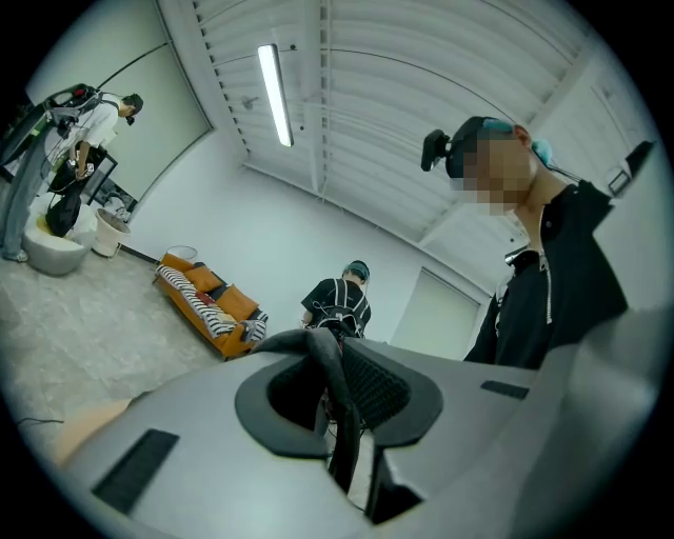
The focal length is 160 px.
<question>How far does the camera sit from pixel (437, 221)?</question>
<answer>About 1.84 metres.</answer>
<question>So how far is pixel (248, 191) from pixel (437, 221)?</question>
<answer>About 3.18 metres.</answer>
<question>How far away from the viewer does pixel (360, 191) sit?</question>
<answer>About 2.20 metres.</answer>
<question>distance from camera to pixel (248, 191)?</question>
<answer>About 2.61 metres.</answer>
